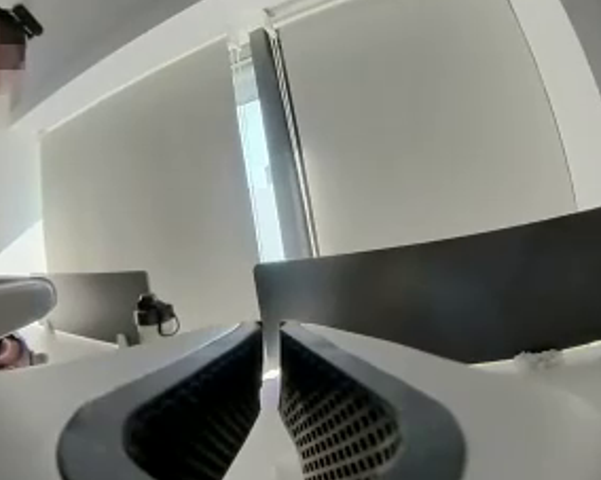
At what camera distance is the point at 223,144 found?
0.91m

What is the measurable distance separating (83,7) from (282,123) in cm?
106.8

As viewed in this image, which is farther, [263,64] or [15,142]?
[15,142]

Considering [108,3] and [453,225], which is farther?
[108,3]

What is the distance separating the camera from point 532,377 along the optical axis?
48.3cm

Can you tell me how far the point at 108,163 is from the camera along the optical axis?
1.10m

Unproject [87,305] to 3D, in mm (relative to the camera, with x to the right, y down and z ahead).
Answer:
(-676, 242, 926)

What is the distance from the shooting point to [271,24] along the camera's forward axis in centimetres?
84.2

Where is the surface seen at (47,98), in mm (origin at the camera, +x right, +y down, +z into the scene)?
(-1079, -551, 1016)

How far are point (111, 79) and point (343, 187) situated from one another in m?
0.98

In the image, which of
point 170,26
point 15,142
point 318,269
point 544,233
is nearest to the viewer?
point 544,233

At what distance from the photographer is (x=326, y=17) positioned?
0.79 m

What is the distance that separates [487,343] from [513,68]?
2.120ft

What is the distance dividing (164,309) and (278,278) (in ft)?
0.82

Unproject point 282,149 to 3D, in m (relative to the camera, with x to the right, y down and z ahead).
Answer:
(-0.052, -0.270, 0.925)

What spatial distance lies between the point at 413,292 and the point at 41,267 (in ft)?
5.38

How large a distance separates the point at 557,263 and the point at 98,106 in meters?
1.55

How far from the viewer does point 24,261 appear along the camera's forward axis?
4.061 ft

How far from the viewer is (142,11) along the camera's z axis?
80.6 cm

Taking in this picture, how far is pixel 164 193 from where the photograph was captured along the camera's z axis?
1.01m

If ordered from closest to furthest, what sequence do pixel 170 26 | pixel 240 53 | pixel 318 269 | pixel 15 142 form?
pixel 318 269
pixel 170 26
pixel 240 53
pixel 15 142

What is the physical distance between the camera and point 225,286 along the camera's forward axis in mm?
957

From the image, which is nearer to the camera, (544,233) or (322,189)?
(544,233)
